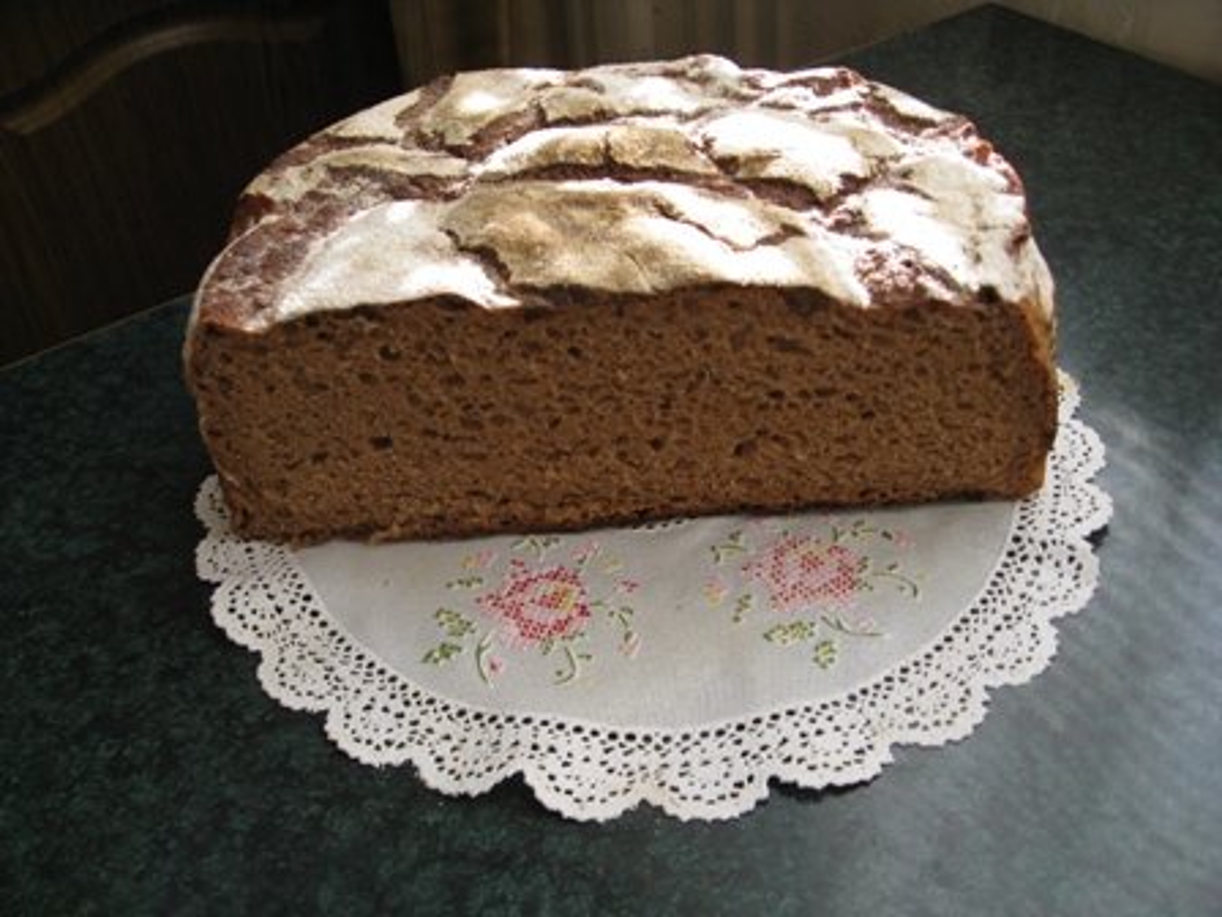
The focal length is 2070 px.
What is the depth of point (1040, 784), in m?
0.570
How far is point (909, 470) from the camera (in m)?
0.654
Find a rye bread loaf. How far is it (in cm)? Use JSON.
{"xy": [620, 312], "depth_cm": 62.0}
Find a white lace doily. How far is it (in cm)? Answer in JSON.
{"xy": [672, 642], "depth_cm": 61.4}
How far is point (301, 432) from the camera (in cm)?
64.4
